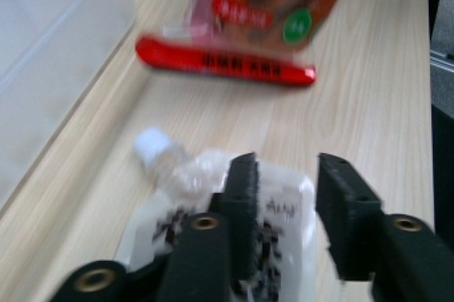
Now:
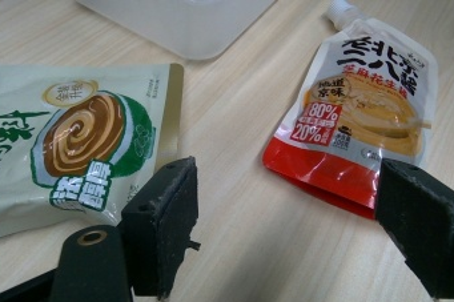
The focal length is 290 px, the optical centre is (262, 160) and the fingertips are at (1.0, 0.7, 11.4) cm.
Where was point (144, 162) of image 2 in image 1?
out of view
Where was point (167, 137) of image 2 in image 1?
out of view
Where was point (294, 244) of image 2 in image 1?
out of view
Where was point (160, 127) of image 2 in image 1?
out of view
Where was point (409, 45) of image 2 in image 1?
[271, 178]
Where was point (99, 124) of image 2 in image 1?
out of view
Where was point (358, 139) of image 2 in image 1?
out of view
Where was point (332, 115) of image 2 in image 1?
out of view
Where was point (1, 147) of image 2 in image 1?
out of view
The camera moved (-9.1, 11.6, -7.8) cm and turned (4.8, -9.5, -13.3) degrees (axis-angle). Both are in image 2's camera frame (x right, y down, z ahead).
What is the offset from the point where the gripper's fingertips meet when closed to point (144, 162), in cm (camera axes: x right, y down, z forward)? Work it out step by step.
Same point in image 1: out of view, so can't triangulate
Depth ≈ 14.8 cm
Right of the camera = (x − centre x) × depth / focal length = (144 − 262) × 14.8 / 290 = -6.0 cm
Down from the camera = (y − centre y) × depth / focal length = (162 − 160) × 14.8 / 290 = 0.1 cm
Offset = (right, down, depth) − fingertips = (-6.0, 0.1, 14.8) − (1.0, 0.7, 11.4) = (-7.0, -0.6, 3.4) cm
Between the fingers? no
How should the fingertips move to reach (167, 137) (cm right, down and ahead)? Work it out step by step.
Same point in image 1: out of view, so can't triangulate
Depth ≈ 16.2 cm
Right of the camera = (x − centre x) × depth / focal length = (167 − 262) × 16.2 / 290 = -5.3 cm
Down from the camera = (y − centre y) × depth / focal length = (137 − 160) × 16.2 / 290 = -1.3 cm
Offset = (right, down, depth) − fingertips = (-5.3, -1.3, 16.2) − (1.0, 0.7, 11.4) = (-6.3, -2.0, 4.8) cm
Between the fingers? no
